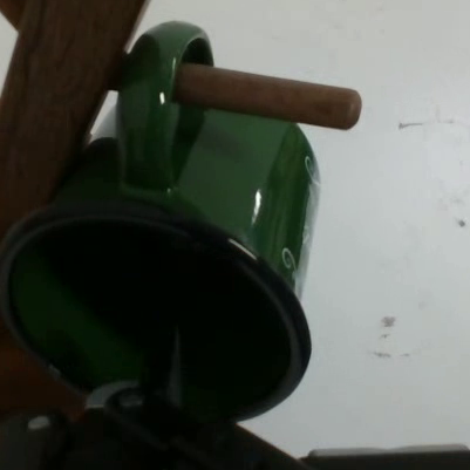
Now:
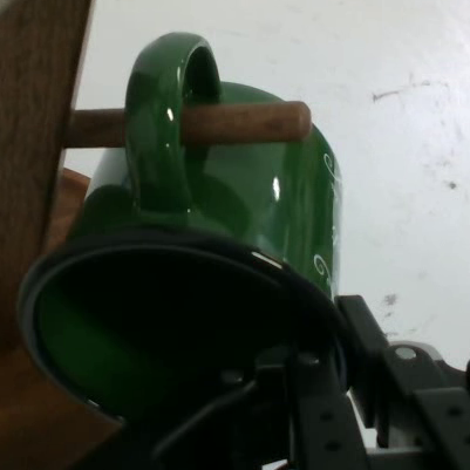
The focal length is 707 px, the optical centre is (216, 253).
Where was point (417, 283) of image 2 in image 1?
[415, 311]
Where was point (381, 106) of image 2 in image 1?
[405, 135]
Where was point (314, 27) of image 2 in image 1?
[351, 46]
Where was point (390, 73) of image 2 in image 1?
[417, 104]
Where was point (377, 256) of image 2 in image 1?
[381, 277]
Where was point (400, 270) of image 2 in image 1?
[400, 295]
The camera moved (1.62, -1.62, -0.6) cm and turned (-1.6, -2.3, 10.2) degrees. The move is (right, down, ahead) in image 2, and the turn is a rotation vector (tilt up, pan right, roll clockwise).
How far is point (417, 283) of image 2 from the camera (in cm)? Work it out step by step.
Match in image 1: (415, 311)
Lens distortion: small
Without the rotation = (415, 311) rotated by (1.6, 2.3, -10.2) degrees = (451, 253)
Shift in x = 451 - 417 = 34 px
Pixels from centre = 451 - 216 = 235 px
Depth = (focal length * move right - pixels from centre * move ahead) / shift = (707 * 1.62 - 235 * (-0.6)) / 34 = (1145.34 - (-141)) / 34 = 1286.34 / 34 = 37.8 cm
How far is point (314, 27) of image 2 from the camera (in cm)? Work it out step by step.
Match in image 1: (351, 46)
Lens distortion: small
Without the rotation = (351, 46) rotated by (1.6, 2.3, -10.2) degrees = (341, -1)
Shift in y = -1 - 27 = -28 px
Pixels from centre = -1 - 253 = -254 px
Depth = (focal length * move down - pixels from centre * move ahead) / shift = (707 * (-1.62) - (-254) * (-0.6)) / (-28) = (-1145.34 - 152.4) / (-28) = -1297.74 / (-28) = 46.3 cm
